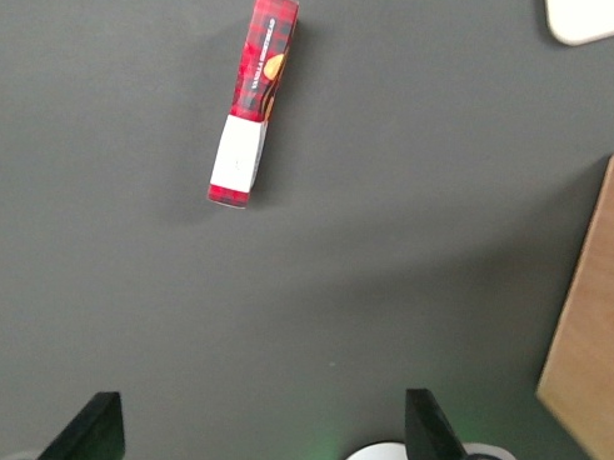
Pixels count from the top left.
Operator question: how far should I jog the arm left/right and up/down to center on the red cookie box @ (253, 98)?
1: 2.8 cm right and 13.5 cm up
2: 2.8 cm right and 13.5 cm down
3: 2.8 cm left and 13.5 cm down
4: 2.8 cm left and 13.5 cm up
4: 2.8 cm left and 13.5 cm up
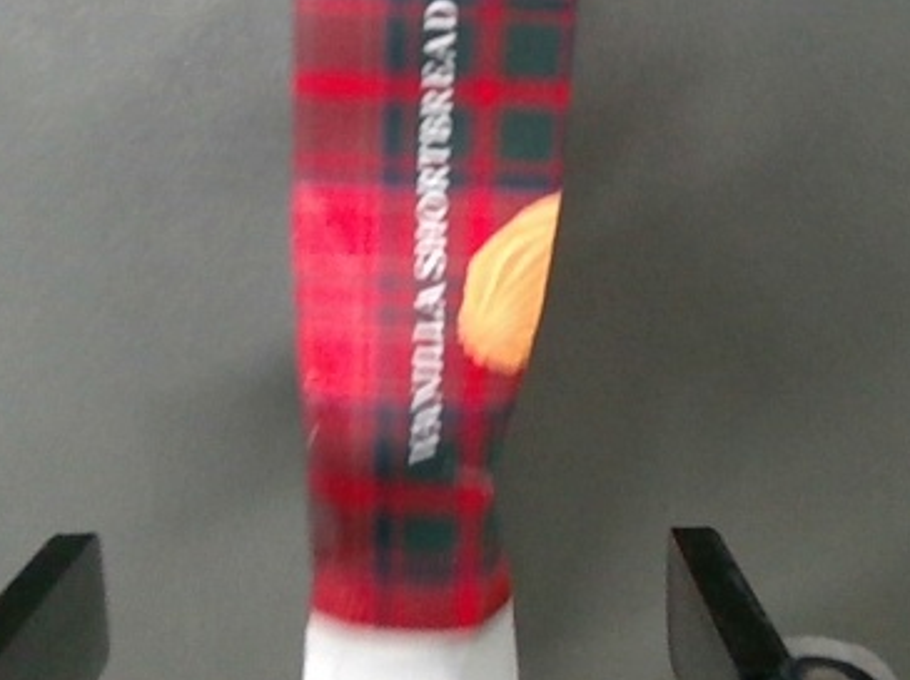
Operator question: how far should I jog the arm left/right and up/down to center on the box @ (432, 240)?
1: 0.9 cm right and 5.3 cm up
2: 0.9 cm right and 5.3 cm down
1: 0.9 cm right and 5.3 cm up
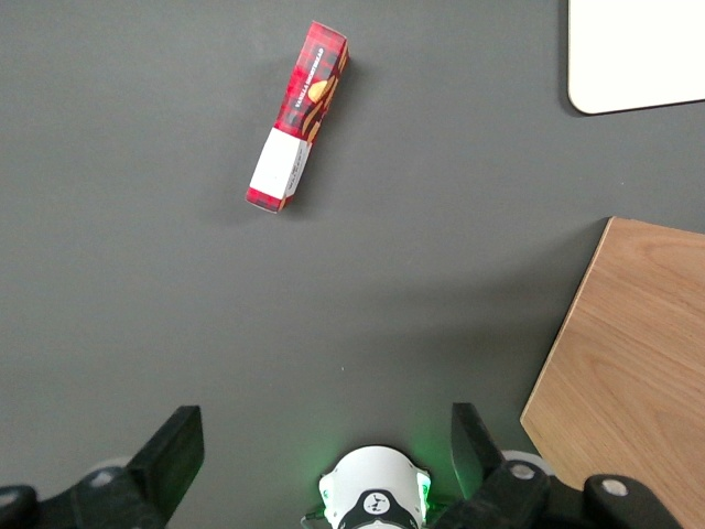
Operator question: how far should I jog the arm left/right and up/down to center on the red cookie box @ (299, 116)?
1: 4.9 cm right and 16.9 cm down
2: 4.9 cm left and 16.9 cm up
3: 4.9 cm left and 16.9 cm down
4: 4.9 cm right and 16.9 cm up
2: 4.9 cm left and 16.9 cm up
